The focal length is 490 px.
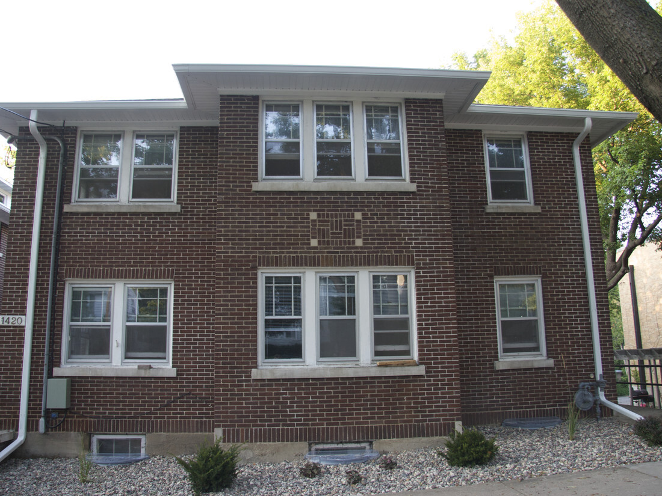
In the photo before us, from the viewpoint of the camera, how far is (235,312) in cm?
769

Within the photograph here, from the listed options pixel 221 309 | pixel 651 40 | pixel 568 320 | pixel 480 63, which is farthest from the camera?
pixel 480 63

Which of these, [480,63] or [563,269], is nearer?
[563,269]

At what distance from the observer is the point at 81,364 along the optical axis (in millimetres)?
8367

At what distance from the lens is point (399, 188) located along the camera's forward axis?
8098mm

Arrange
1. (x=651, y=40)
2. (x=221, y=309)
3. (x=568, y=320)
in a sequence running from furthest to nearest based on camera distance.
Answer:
(x=568, y=320) > (x=221, y=309) > (x=651, y=40)

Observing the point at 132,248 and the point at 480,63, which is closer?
the point at 132,248

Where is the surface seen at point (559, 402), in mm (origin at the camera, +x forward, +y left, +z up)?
(9055, -4238, -2863)

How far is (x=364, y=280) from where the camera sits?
26.1ft

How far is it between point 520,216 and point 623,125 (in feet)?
9.76

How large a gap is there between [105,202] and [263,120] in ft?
10.8

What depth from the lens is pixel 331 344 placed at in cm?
786

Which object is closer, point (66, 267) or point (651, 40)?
point (651, 40)

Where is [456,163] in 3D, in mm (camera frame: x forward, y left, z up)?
(9556, -2452, 1648)

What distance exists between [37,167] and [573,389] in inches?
422

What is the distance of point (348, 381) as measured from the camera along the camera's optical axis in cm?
763

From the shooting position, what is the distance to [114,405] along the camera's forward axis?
321 inches

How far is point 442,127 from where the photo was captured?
8.43 metres

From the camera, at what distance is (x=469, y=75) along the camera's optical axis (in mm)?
7977

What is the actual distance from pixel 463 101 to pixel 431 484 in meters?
6.28

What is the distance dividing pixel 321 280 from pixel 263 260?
1.00 m

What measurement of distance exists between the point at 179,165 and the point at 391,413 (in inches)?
223

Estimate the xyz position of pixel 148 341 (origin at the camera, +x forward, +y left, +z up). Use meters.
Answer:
(8.43, 3.15, -1.62)
